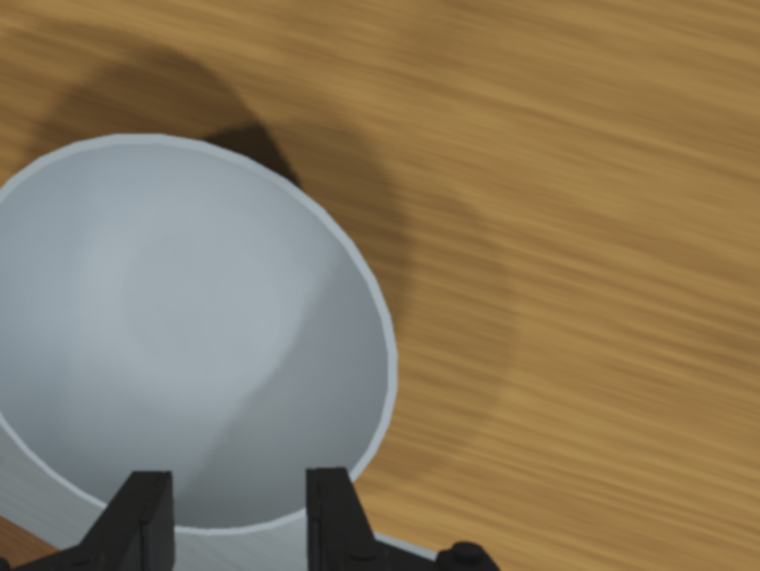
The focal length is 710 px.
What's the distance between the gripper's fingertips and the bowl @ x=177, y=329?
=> The bowl @ x=177, y=329 is 0.159 m away.
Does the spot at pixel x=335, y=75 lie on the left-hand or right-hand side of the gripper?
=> Going by the photo, right.
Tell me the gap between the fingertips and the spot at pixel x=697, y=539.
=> 0.245 m in a straight line.
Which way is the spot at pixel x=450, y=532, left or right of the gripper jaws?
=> Right, I think.
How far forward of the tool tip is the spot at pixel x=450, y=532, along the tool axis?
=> Roughly 0.167 m.
